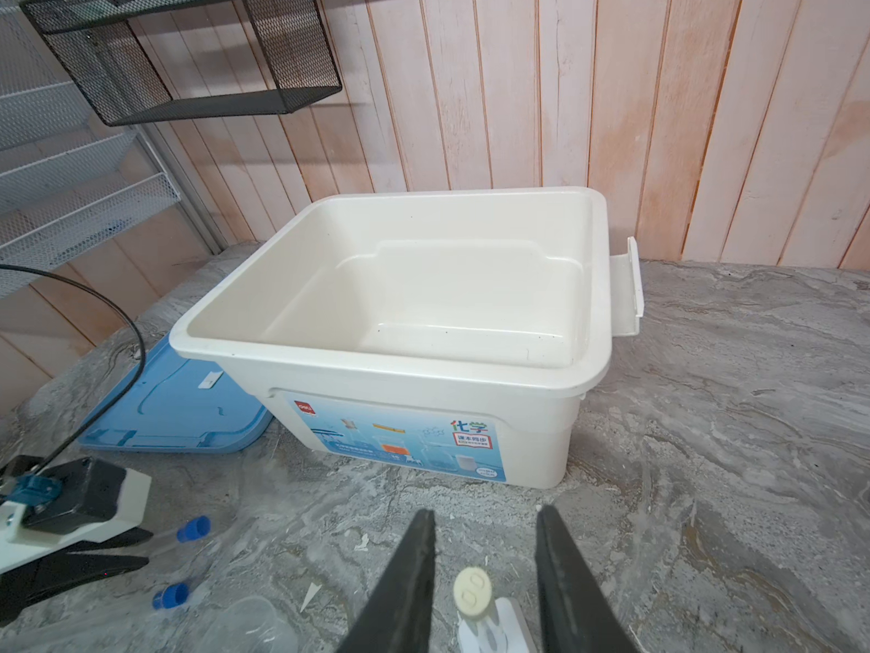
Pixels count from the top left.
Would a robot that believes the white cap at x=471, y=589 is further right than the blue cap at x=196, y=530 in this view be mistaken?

No

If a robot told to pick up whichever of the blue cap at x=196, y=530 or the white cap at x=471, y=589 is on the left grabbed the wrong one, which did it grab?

The white cap

